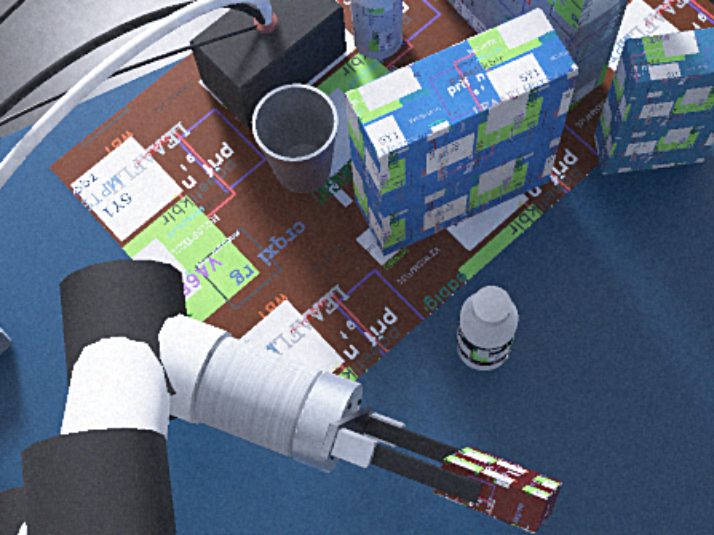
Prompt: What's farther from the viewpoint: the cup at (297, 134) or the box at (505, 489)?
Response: the cup

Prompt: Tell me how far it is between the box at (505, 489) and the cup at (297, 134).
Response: ~438 mm

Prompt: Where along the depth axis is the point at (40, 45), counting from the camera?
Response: ~2212 mm

